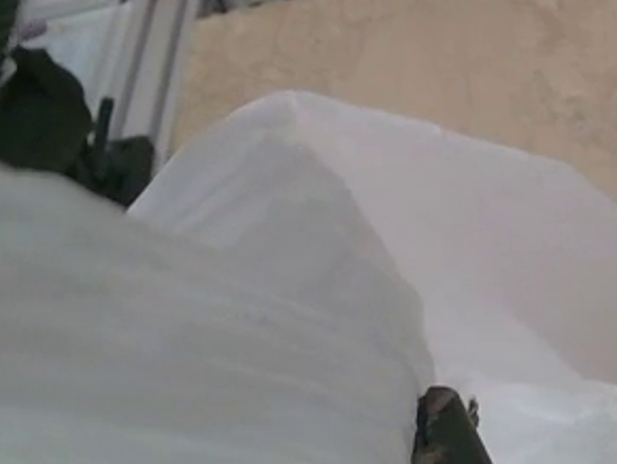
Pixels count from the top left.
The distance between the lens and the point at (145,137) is 24 in.
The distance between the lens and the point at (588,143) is 19 in.
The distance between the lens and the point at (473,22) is 23 in.
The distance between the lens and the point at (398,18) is 24 in.
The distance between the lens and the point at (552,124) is 20 in.
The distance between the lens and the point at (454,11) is 24 in.
